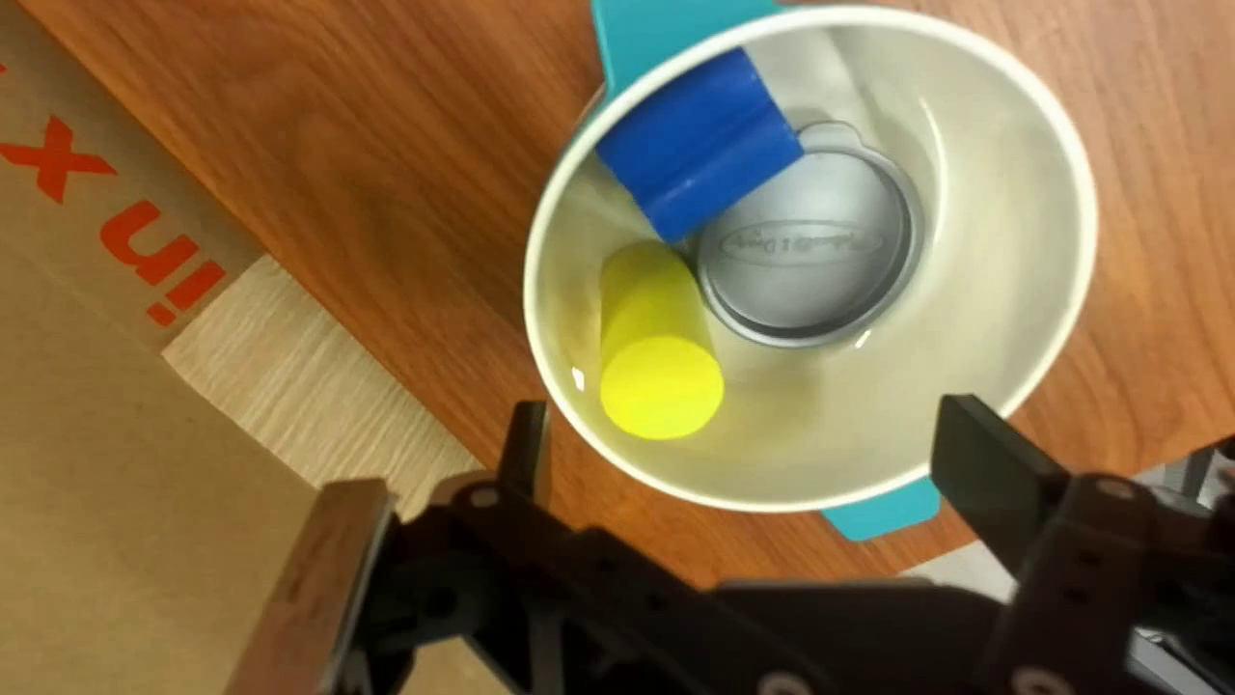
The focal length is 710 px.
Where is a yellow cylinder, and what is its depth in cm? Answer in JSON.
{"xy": [662, 384], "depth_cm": 16.6}
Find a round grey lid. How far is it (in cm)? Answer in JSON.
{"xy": [808, 252], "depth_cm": 21.3}
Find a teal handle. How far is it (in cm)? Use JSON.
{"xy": [649, 30], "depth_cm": 14.1}
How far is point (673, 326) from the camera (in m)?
0.167
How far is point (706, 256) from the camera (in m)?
0.211
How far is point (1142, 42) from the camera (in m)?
0.189
